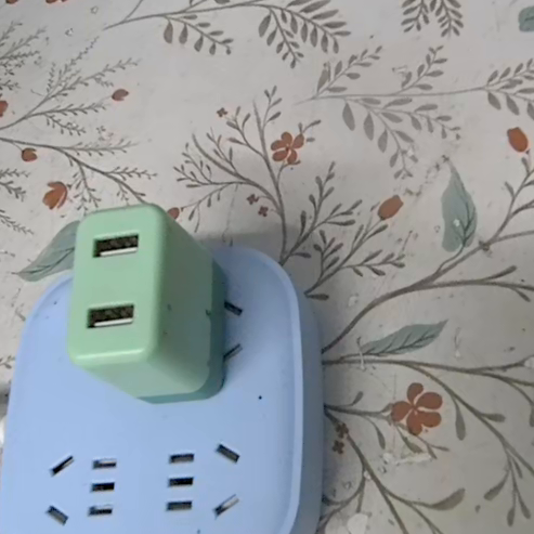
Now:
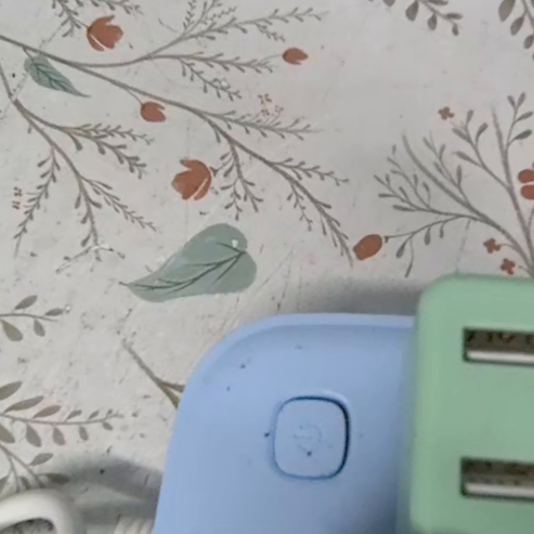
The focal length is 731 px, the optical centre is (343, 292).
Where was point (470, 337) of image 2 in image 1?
[99, 244]
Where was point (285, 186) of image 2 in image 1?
[115, 187]
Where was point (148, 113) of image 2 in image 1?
[26, 156]
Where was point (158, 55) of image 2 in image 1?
[31, 115]
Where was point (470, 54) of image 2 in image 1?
[239, 66]
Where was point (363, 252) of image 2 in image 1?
hidden
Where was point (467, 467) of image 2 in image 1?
[93, 314]
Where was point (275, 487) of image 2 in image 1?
[74, 372]
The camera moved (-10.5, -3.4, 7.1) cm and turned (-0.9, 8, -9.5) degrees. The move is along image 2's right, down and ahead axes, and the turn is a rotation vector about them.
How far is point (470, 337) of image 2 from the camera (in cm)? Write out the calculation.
Match in image 1: (99, 244)
Lens distortion: small
Corrected for the turn = (99, 244) rotated by (0.9, -8, 9.5) degrees = (-8, 179)
Shift in x = -8 - 470 = -478 px
Pixels from centre = -8 - 343 = -351 px
Depth = (focal length * move right - pixels from centre * move ahead) / shift = (731 * (-10.5) - (-351) * 7.1) / (-478) = (-7675.5 - (-2492.1)) / (-478) = -5183.4 / (-478) = 10.8 cm
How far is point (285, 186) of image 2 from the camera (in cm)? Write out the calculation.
Match in image 1: (115, 187)
Lens distortion: small, but non-square pixels can throw off triangulation
Depth by eye: about 20.3 cm
